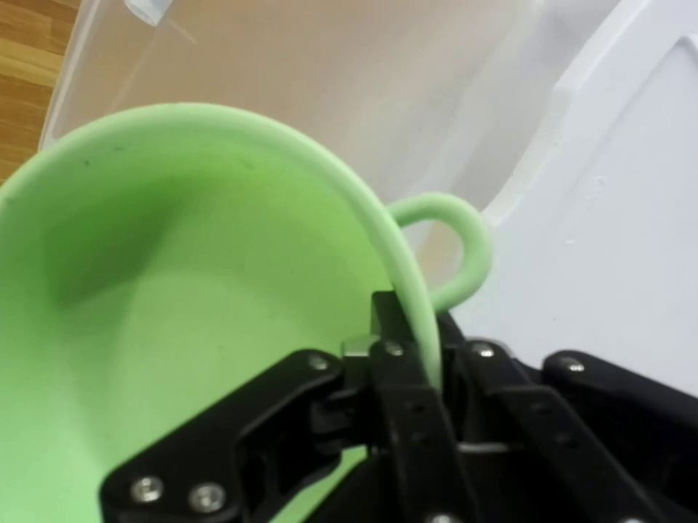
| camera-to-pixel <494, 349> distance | 13.1 centimetres |
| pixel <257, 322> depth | 19.9 centimetres |
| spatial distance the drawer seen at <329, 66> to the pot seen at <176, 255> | 16.5 centimetres |
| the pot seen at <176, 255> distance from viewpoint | 19.4 centimetres |
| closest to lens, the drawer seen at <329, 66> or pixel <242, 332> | pixel <242, 332> |
